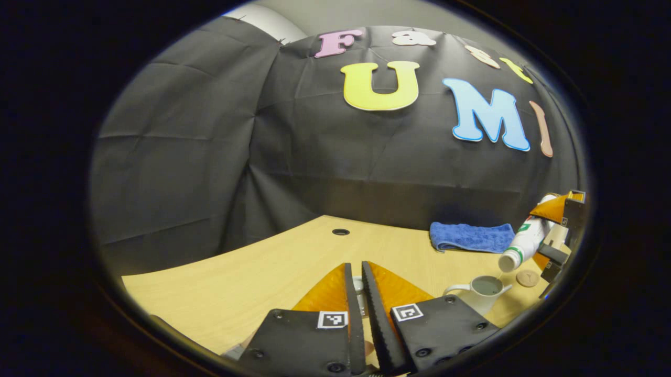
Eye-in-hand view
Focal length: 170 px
estimated depth of the point at 242,222	74.5 cm
deeper of the point at 279,170 and the point at 469,210	the point at 279,170
depth of the point at 435,92	43.6 cm
depth to the point at 410,226	55.3 cm
